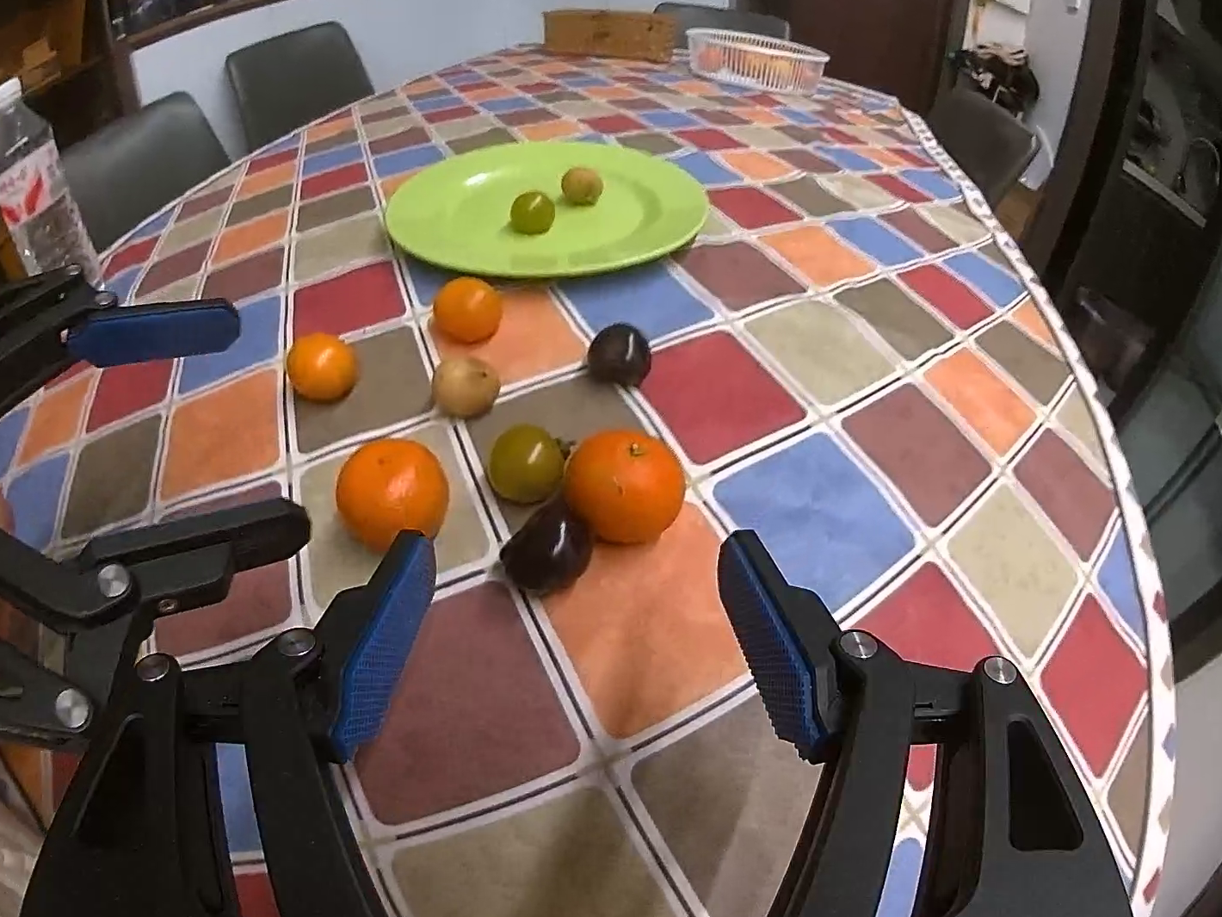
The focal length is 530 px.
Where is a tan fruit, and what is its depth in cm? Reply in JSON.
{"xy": [466, 387], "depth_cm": 21.0}
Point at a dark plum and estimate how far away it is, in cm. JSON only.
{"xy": [550, 550], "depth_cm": 15.9}
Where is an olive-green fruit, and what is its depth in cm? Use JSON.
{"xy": [528, 464], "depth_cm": 18.3}
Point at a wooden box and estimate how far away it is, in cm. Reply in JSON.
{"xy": [610, 34], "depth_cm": 85.6}
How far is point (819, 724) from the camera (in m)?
0.06
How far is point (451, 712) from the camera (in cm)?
13.8
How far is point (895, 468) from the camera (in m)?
0.20
